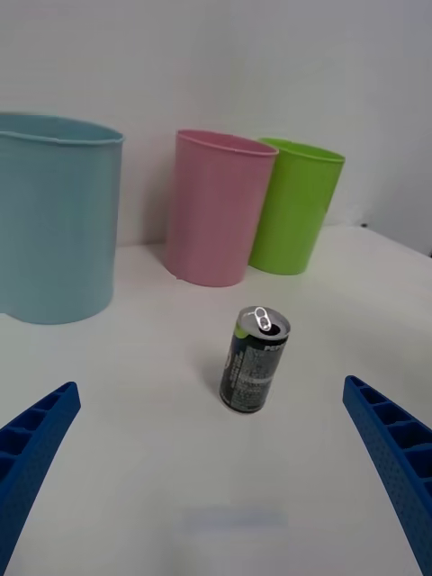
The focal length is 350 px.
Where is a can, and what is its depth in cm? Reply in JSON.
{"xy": [258, 340], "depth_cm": 32.6}
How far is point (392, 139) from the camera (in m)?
0.899
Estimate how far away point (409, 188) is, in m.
1.046
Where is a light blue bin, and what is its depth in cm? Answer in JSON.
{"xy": [58, 196], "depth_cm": 36.5}
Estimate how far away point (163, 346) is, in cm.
44.6
